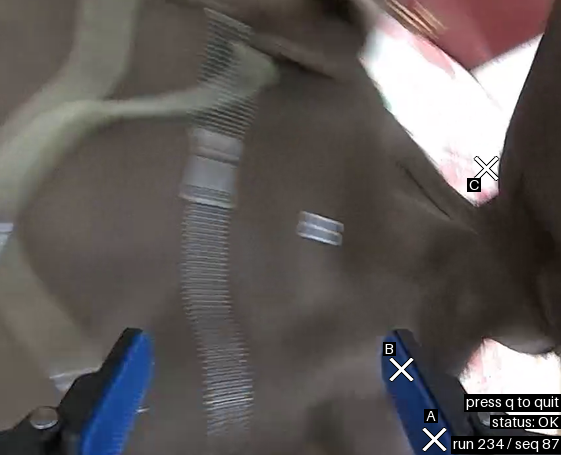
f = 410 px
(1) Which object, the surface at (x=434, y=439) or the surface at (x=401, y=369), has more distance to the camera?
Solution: the surface at (x=401, y=369)
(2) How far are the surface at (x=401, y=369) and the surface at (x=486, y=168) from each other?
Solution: ~51.2 centimetres
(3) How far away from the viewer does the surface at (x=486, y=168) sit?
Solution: ~52.2 centimetres
